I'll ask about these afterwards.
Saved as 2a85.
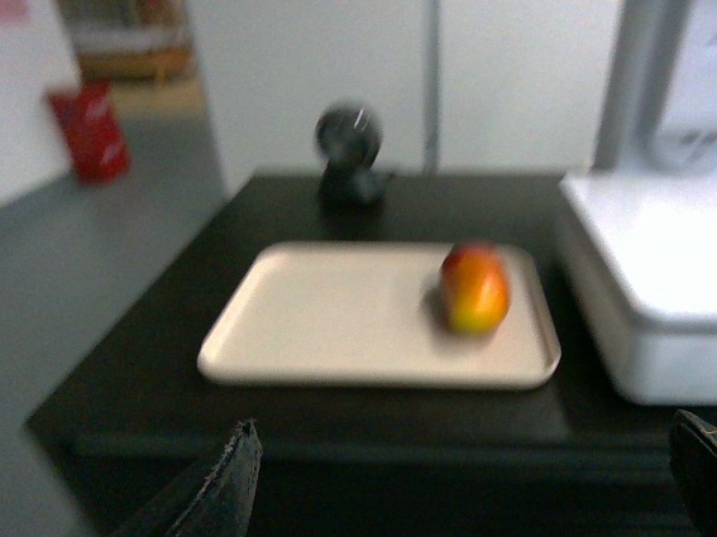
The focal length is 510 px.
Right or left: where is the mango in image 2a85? Right.
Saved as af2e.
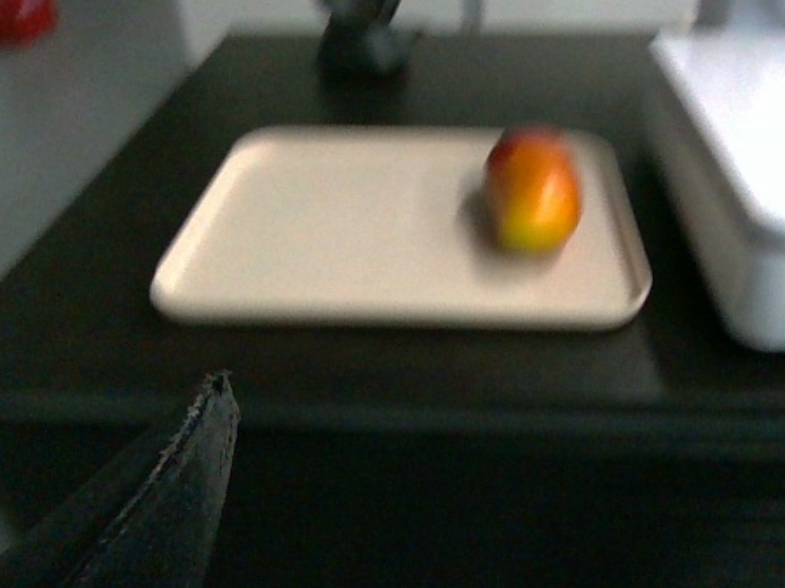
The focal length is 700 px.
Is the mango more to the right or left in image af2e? Right.
